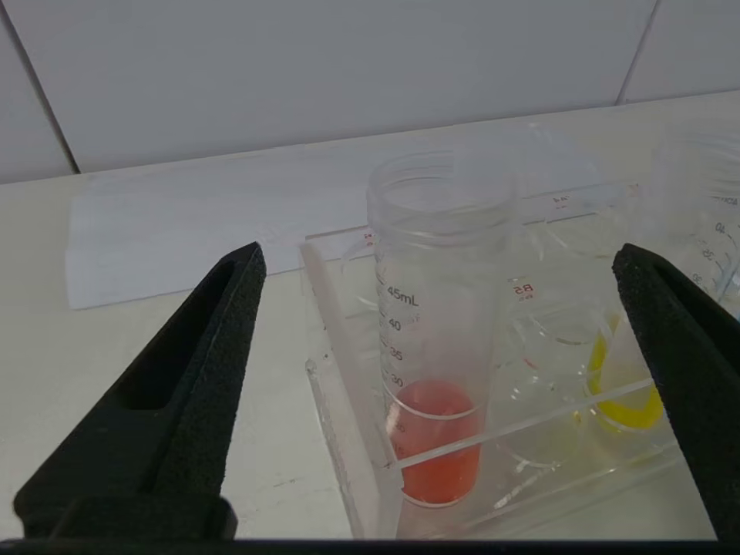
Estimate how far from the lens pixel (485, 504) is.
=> That's 17.7 centimeters.
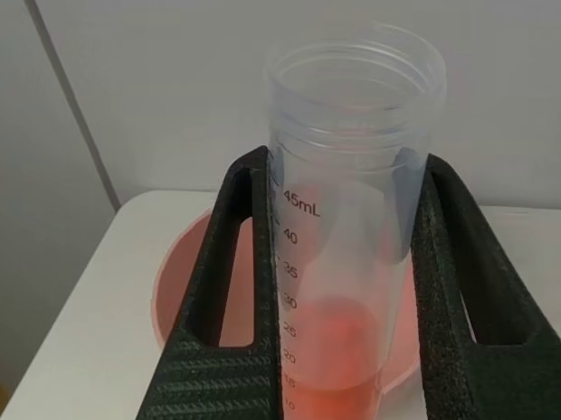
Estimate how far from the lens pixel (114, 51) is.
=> That's 38.2 centimeters.
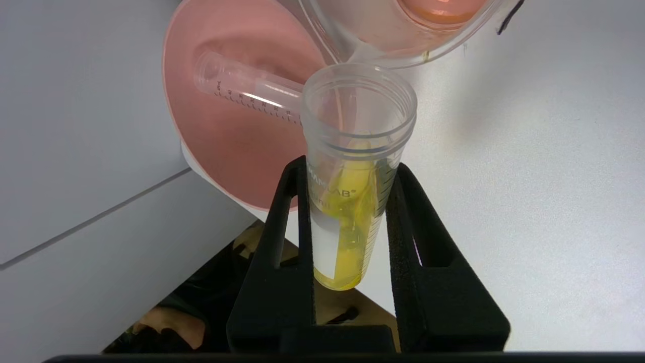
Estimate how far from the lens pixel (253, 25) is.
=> That's 23.3 centimeters.
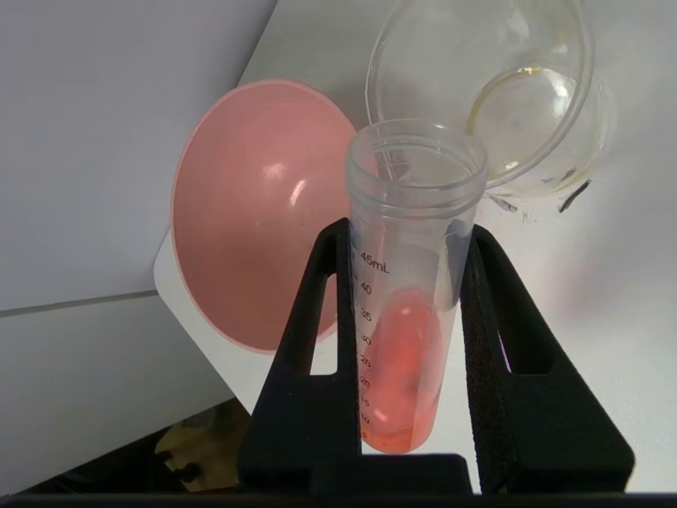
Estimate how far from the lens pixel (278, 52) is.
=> That's 33.5 centimeters.
